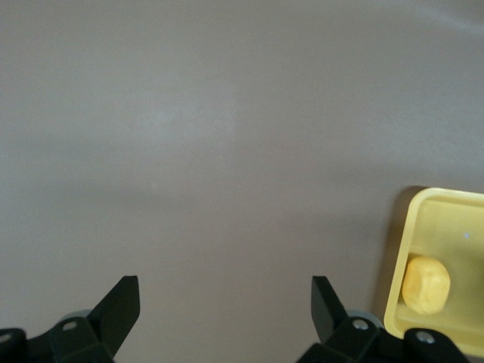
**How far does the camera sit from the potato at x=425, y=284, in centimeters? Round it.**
It's about 45 centimeters away.

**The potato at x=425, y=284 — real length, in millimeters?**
About 91 millimeters, I think.

